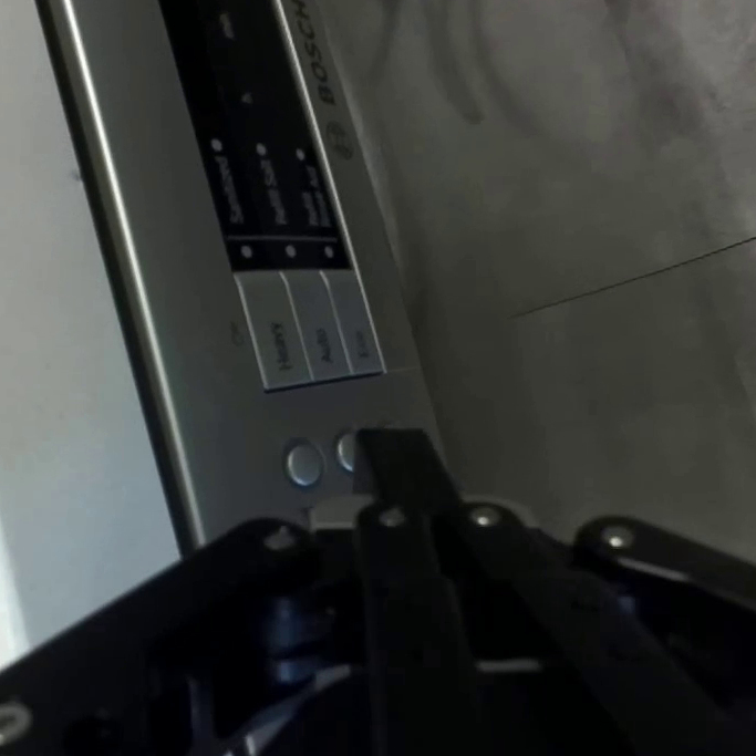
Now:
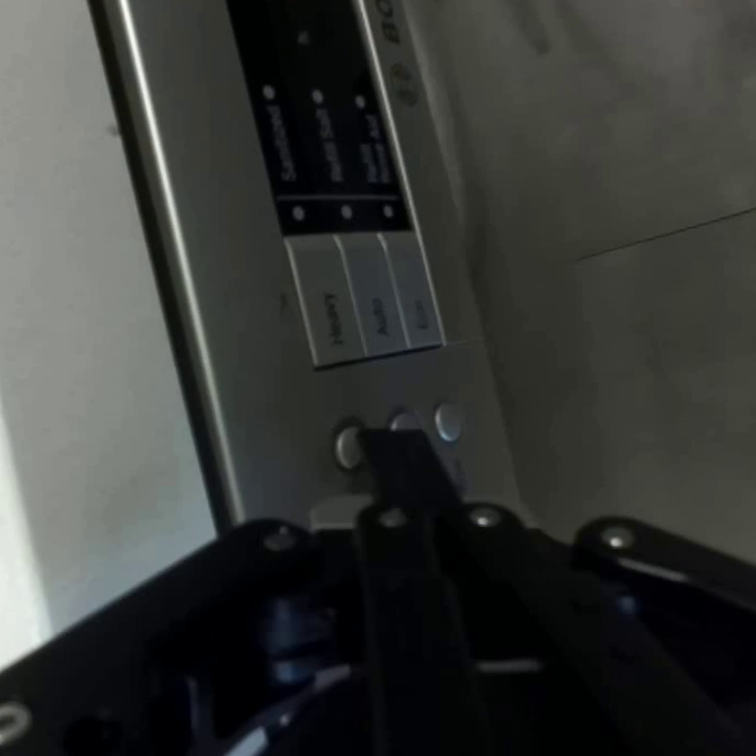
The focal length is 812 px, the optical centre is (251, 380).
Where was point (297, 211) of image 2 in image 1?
[245, 250]
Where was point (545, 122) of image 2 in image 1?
[482, 187]
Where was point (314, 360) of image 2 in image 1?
[265, 384]
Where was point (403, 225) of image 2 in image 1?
[343, 264]
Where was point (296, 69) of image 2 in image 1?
[241, 125]
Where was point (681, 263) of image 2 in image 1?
[615, 317]
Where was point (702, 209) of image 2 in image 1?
[631, 266]
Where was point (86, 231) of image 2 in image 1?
[52, 263]
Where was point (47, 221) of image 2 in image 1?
[16, 253]
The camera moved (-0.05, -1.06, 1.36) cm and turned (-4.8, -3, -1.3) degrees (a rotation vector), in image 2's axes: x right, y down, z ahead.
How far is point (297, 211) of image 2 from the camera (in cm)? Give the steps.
In image 1: (245, 250)
Lens distortion: small
With the camera's turn undone = (245, 250) rotated by (4.8, 3, 1.3) degrees = (292, 179)
Shift in y = 179 − 211 = -32 px
Pixels from centre = 179 − 380 = -201 px
Depth = (focal length × move down − pixels from centre × move ahead) / shift = (812 × (-1.06) − (-201) × 1.36) / (-32) = (-860.72 − (-273.36)) / (-32) = -587.36 / (-32) = 18.4 cm
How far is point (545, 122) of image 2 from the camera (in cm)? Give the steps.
In image 1: (482, 187)
Lens distortion: small
With the camera's turn undone = (482, 187) rotated by (4.8, 3, 1.3) degrees = (540, 116)
Shift in y = 116 − 122 = -6 px, too small to triangulate
Estimated depth ≈ 92.1 cm
